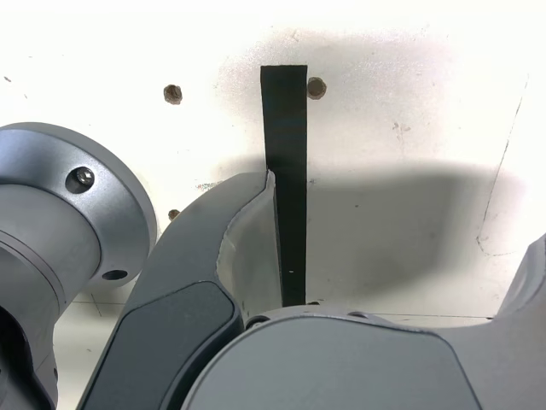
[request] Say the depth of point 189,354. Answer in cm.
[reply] 6.3 cm
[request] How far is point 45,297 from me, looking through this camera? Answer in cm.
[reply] 14.1 cm
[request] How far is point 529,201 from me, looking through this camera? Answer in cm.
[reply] 16.4 cm
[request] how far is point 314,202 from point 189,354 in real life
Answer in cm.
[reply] 12.2 cm
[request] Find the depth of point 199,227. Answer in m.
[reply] 0.093 m
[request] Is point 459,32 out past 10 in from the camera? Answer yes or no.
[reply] no
